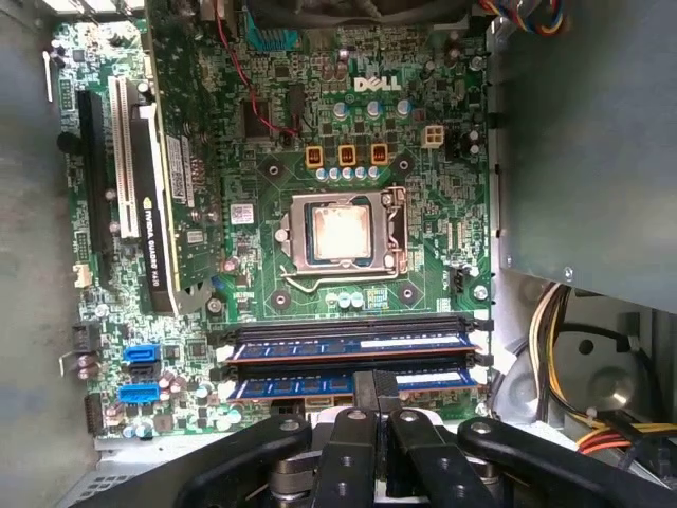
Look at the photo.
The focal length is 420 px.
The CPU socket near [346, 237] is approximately 5 centimetres in width.
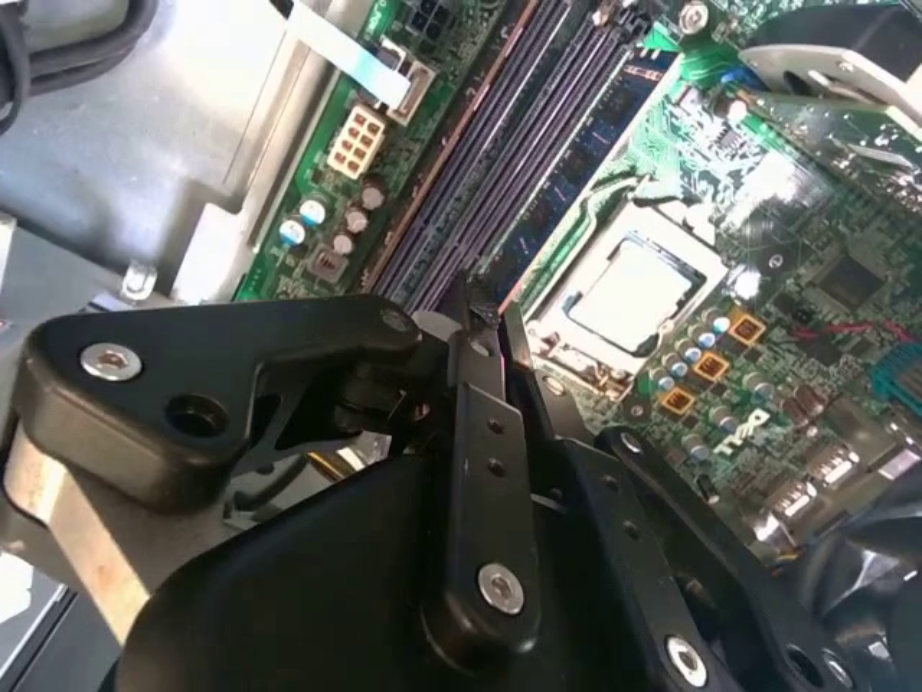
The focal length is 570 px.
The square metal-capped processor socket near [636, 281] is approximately 5 centimetres in width.
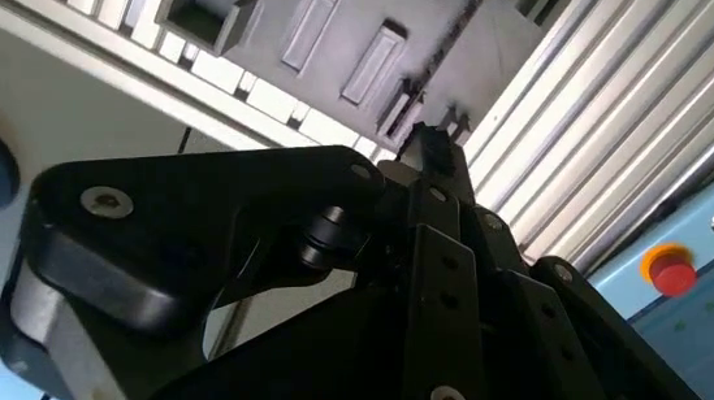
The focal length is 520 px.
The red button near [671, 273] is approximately 3 centimetres in width.
